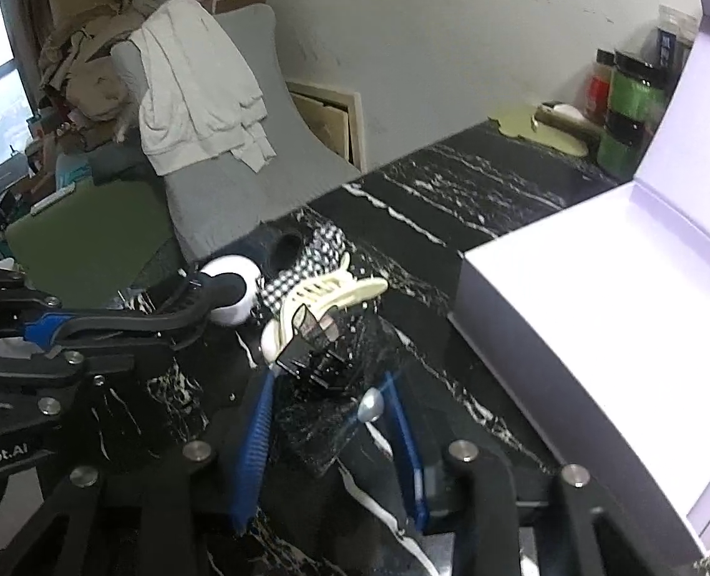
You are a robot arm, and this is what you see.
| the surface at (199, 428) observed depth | 8in. |
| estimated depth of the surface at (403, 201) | 14in. |
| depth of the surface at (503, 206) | 14in. |
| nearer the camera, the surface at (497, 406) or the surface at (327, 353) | The surface at (327, 353). |
